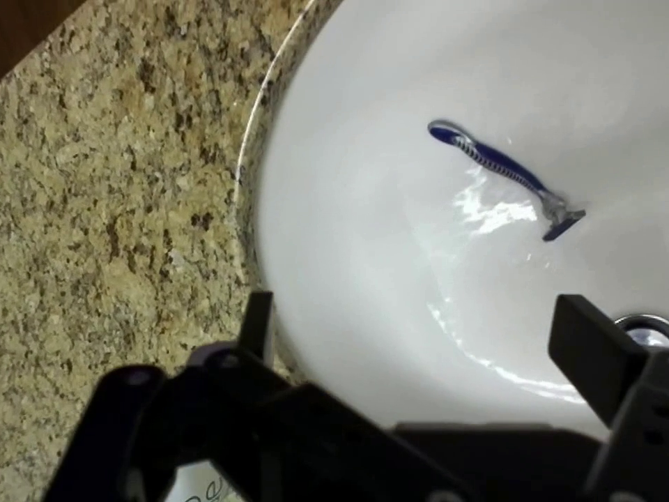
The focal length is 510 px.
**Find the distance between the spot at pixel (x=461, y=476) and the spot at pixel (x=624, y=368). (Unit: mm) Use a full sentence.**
The spot at pixel (x=461, y=476) and the spot at pixel (x=624, y=368) are 66 millimeters apart.

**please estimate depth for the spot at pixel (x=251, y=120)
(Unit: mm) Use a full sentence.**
The camera sees the spot at pixel (x=251, y=120) at a depth of 345 millimeters.

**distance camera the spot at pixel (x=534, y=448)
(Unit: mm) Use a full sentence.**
The range from the camera to the spot at pixel (x=534, y=448) is 93 millimeters.

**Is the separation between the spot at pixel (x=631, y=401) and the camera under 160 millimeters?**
Yes

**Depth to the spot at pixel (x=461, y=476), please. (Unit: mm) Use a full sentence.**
From the lens, the spot at pixel (x=461, y=476) is about 84 millimeters away.

